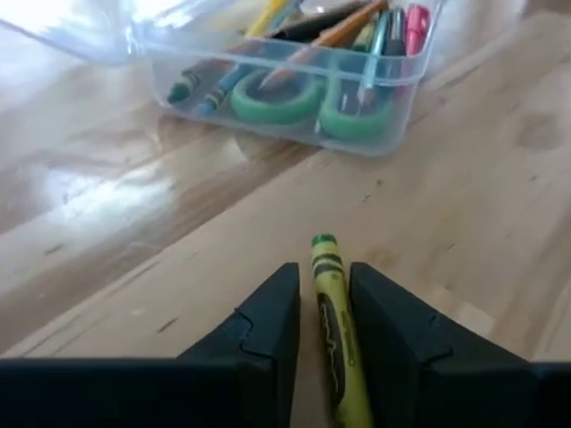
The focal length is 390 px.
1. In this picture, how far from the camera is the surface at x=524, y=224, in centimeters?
11.3
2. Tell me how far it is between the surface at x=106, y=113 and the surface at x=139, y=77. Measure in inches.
1.2
